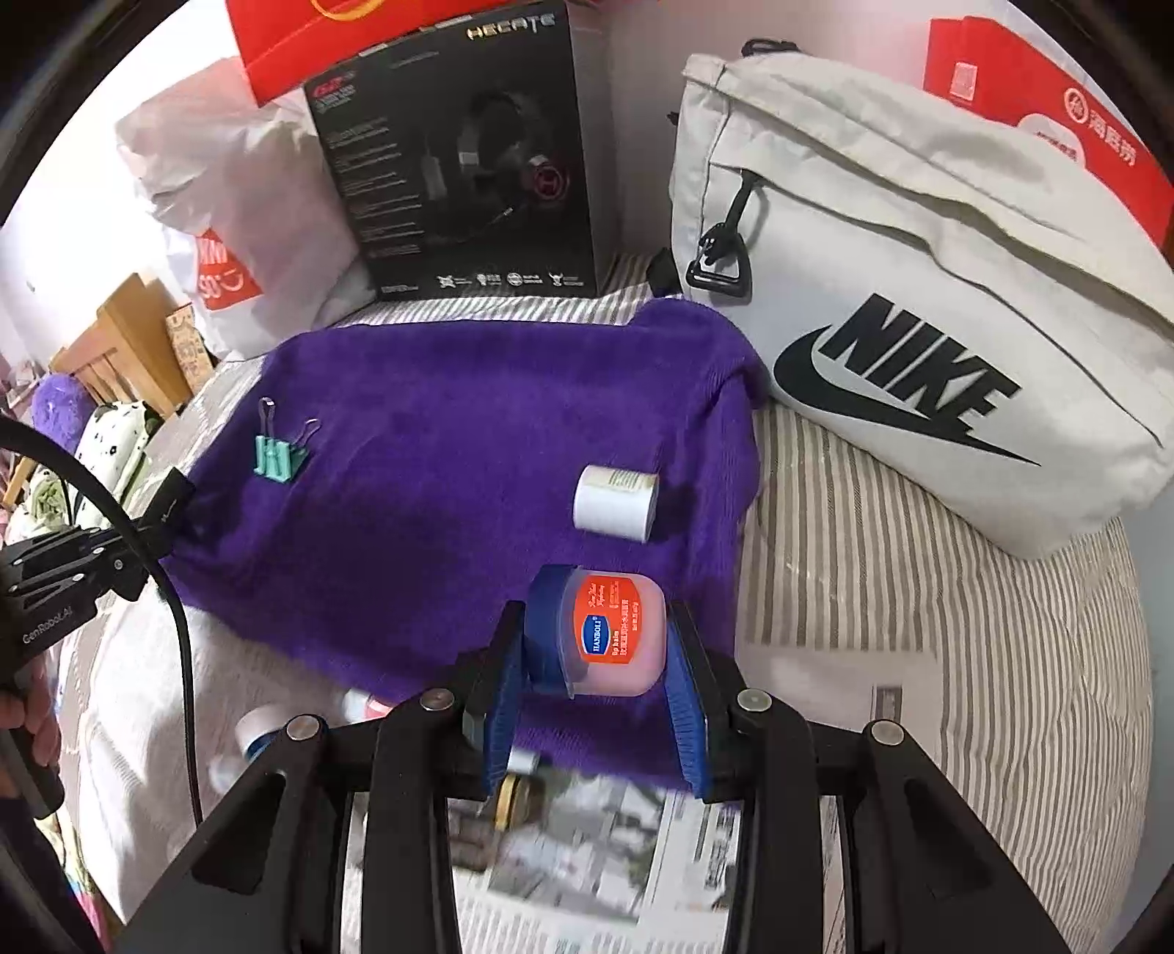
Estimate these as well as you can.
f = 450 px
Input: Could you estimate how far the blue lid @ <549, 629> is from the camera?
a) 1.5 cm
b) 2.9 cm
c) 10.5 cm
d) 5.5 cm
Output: c) 10.5 cm
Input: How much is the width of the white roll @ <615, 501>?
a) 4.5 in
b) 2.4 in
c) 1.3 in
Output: c) 1.3 in
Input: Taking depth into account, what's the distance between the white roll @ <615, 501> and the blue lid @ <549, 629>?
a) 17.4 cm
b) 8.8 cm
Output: b) 8.8 cm
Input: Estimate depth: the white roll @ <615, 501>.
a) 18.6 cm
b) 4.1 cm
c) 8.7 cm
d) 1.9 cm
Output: a) 18.6 cm
